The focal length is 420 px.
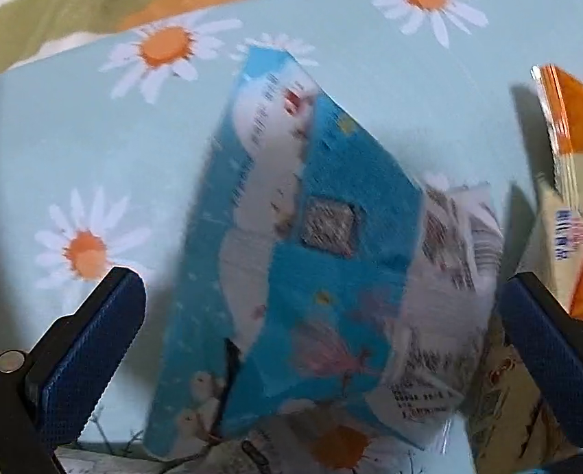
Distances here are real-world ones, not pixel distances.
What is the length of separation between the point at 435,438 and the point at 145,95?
0.20 m

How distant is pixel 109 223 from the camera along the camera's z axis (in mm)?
160

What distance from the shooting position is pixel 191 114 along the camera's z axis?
0.546ft

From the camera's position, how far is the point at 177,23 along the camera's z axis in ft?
0.58

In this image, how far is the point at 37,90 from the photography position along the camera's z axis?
6.37 inches

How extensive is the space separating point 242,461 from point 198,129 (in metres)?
0.13

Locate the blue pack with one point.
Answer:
(298,255)

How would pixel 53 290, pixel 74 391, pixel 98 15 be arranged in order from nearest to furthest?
1. pixel 74 391
2. pixel 53 290
3. pixel 98 15

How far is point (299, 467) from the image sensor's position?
0.15m

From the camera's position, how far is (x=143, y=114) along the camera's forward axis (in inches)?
6.48

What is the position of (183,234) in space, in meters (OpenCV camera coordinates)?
(-0.043, 0.000, 0.163)

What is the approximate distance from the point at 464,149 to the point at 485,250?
4.8 cm

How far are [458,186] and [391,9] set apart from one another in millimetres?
92

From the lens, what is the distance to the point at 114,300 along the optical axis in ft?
0.31

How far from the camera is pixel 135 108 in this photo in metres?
0.17

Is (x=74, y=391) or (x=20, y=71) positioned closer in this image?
(x=74, y=391)

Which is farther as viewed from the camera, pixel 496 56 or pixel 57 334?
pixel 496 56

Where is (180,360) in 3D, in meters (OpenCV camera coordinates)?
(-0.031, 0.036, 0.113)
